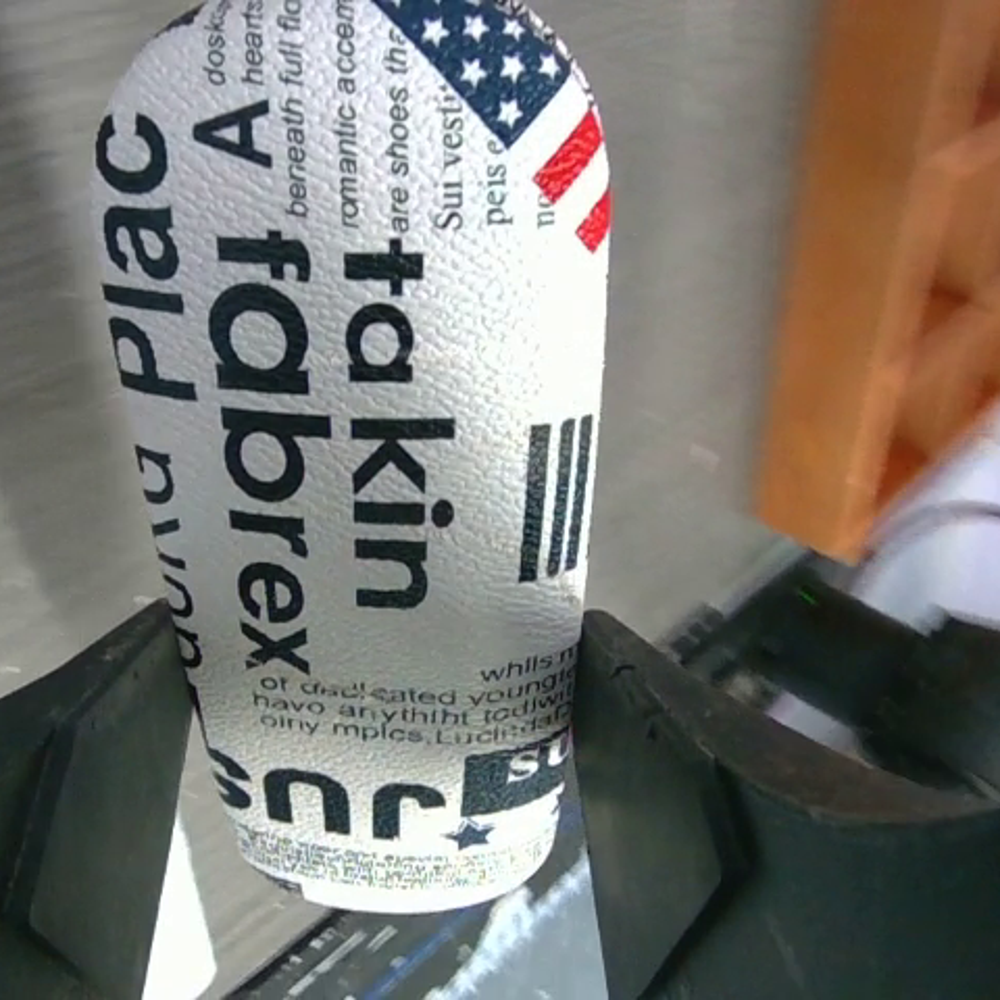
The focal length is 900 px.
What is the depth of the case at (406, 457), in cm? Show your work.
Real span ≈ 5.7 cm
Edges: (136, 457), (594, 457)
Apparent span = 594 - 136 = 458 px
Distance = focal length * real span / apparent span = 900 * 5.7 / 458 = 11.2 cm
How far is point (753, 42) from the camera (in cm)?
27.6
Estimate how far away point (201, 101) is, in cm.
8.9
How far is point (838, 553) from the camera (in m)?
0.403
